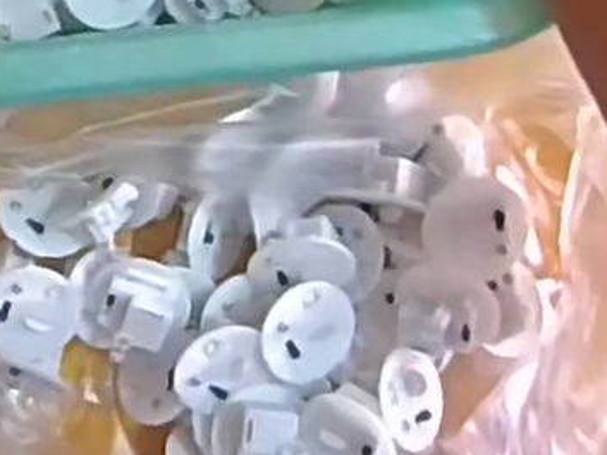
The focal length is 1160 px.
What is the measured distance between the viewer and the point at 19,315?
0.364 metres

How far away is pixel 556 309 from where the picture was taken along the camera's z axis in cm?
38.3

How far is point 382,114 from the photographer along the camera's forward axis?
38.5 cm

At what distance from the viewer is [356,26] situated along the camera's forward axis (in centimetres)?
30.8

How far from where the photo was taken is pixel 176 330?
0.371 meters

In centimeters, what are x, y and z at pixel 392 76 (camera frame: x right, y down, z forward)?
(2.9, -4.9, 38.3)

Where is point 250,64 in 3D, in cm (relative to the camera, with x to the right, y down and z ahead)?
(-1.4, -4.4, 31.0)

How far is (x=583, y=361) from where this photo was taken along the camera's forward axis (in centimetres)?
37.2

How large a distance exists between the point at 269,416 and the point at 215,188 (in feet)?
0.248

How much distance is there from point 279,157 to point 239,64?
73mm

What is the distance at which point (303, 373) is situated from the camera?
36.7 cm

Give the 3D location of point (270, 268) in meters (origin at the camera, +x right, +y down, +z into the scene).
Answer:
(-0.011, 0.013, 0.370)

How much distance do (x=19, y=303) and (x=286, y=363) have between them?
8.7 centimetres

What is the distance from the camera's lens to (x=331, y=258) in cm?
36.9

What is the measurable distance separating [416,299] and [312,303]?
0.032 metres

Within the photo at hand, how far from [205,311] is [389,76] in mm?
97

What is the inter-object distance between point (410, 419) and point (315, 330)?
4.1cm

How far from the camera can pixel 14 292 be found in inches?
14.24
